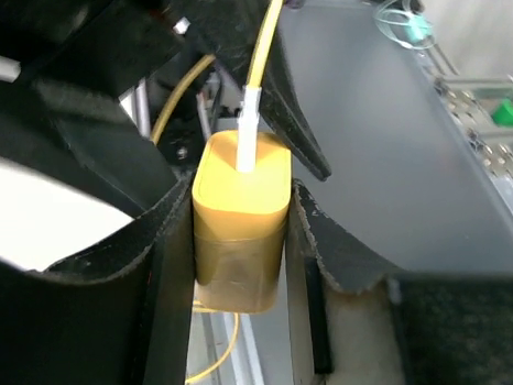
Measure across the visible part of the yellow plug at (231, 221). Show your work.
Real size ≈ 2.3 cm
Opposite edges: (194, 219), (284, 225)
Size in the image = sqrt((284 - 194)^2 + (225 - 219)^2) = 90 px
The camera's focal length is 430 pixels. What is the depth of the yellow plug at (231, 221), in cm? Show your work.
Distance = focal length * real size / size in the image = 430 * 2.3 / 90 = 11.0 cm
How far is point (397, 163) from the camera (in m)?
0.63
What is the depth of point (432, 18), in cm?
113.3
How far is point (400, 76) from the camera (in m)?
0.76
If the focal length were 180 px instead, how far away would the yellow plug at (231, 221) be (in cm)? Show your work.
Distance = focal length * real size / size in the image = 180 * 2.3 / 90 = 4.6 cm
